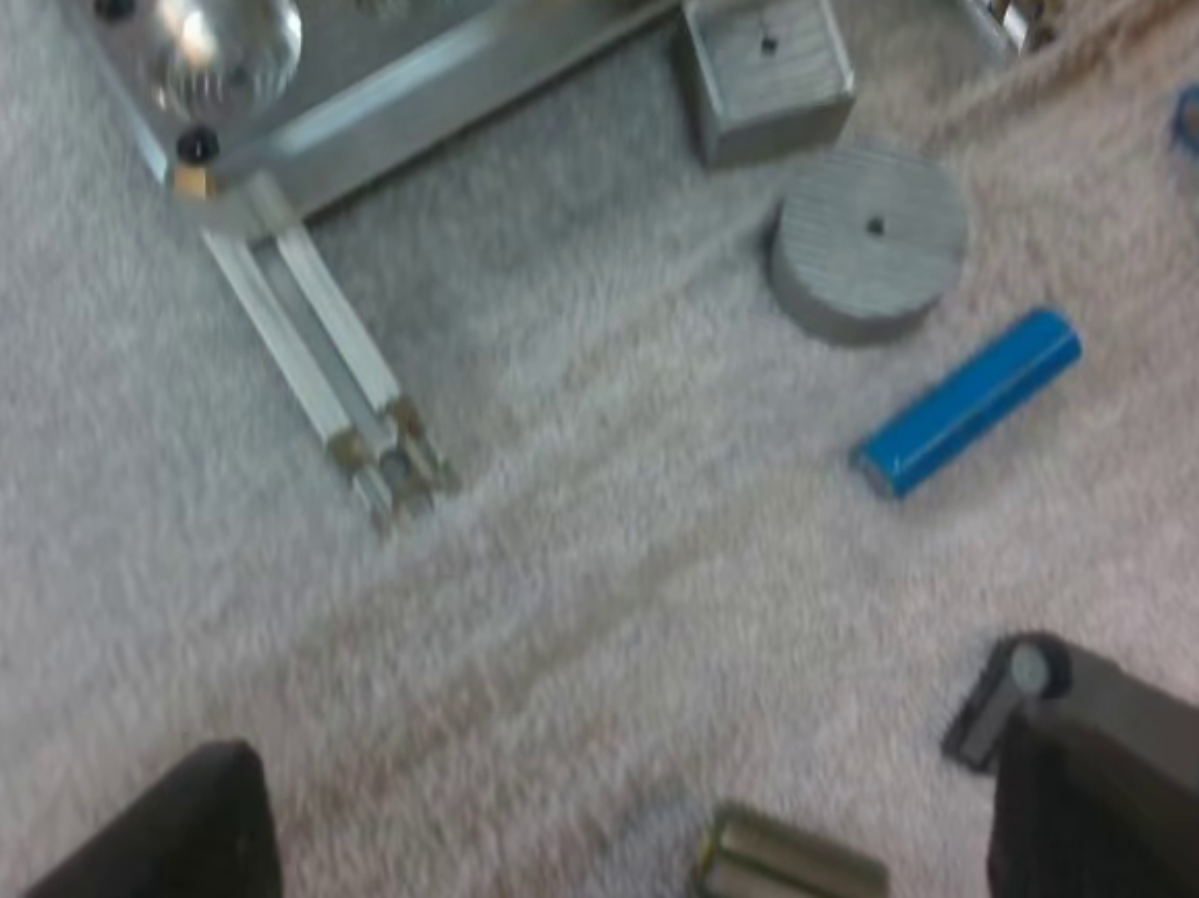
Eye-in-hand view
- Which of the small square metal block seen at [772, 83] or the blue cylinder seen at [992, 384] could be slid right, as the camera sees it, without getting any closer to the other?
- the blue cylinder
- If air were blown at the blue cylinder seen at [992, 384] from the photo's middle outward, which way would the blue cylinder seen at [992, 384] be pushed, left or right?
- right
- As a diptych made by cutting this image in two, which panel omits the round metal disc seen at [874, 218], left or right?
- left
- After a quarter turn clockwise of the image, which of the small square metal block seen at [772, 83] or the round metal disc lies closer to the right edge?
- the small square metal block
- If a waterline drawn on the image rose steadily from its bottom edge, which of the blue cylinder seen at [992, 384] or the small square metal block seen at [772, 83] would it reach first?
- the blue cylinder
